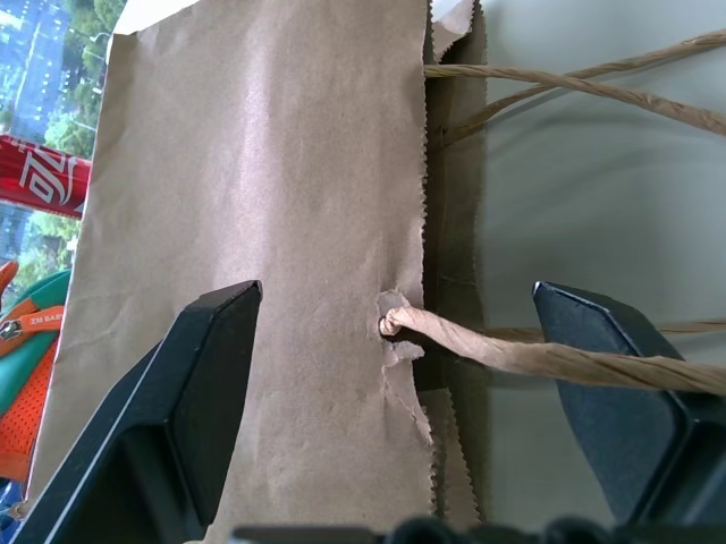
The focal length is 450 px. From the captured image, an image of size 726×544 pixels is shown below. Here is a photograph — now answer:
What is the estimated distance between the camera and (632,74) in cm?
12.3

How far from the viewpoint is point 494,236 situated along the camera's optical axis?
0.140m

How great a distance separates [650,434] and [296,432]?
0.080m

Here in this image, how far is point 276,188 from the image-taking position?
140 mm

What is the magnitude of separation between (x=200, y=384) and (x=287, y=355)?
5.8 centimetres

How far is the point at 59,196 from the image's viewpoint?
0.972ft

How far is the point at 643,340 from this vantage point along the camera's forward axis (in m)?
0.070

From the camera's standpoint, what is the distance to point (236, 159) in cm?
15.7

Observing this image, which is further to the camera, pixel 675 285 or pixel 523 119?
pixel 523 119

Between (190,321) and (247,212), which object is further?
(247,212)

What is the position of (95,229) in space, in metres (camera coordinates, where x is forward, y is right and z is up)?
(0.180, -0.108, 0.018)

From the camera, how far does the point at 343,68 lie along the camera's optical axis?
13.7cm

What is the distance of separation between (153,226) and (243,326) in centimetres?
10.4

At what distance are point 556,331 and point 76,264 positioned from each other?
7.00 inches

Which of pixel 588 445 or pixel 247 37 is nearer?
pixel 588 445

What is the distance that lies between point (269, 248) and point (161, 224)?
0.059 meters

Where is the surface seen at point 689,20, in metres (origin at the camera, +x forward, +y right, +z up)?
(0.116, 0.086, 0.067)

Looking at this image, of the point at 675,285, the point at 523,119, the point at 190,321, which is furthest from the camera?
the point at 523,119

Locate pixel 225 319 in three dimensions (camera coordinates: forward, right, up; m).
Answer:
(0.079, -0.024, -0.008)

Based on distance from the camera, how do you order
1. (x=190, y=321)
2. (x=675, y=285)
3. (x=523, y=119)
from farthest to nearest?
(x=523, y=119) > (x=675, y=285) > (x=190, y=321)

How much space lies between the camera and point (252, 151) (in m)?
0.153

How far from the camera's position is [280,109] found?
0.147 m

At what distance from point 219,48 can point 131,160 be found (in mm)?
58
